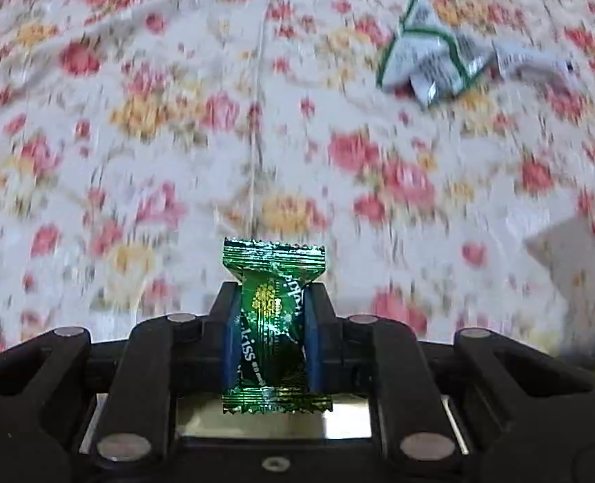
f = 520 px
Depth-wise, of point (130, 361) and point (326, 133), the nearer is point (130, 361).
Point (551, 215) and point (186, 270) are 19.9 cm apart.
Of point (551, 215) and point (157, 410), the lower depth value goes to point (157, 410).
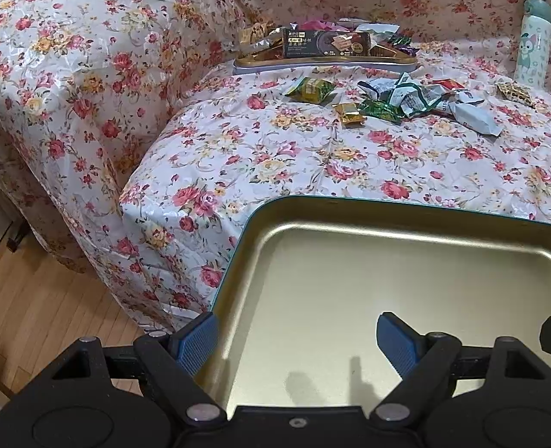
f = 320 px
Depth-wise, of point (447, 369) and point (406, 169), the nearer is point (447, 369).
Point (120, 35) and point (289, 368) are 43.9 cm apart.
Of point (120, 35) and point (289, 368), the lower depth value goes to point (289, 368).
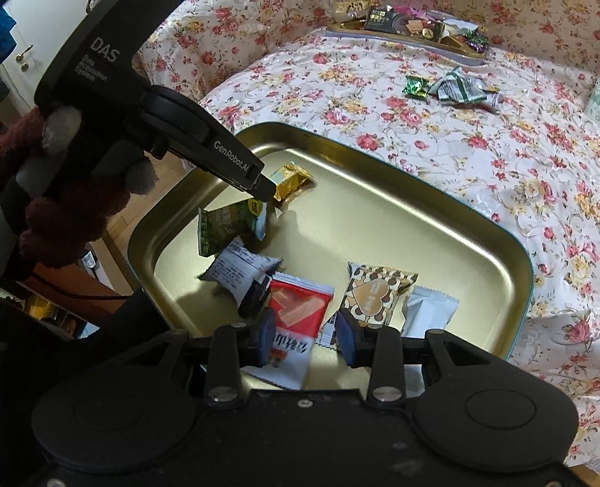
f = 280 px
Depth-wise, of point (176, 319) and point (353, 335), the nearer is point (353, 335).
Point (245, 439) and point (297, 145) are 28.7 cm apart.
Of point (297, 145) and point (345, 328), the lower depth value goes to point (345, 328).
